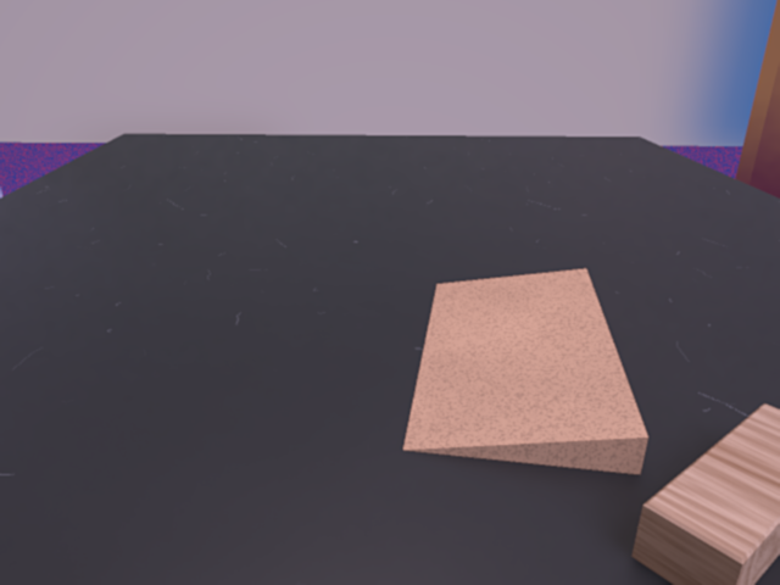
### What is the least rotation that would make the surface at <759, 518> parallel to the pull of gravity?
90 deg

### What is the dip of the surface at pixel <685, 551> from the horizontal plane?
90 deg

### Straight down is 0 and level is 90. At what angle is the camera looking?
66 deg

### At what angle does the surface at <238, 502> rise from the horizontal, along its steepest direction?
0 deg

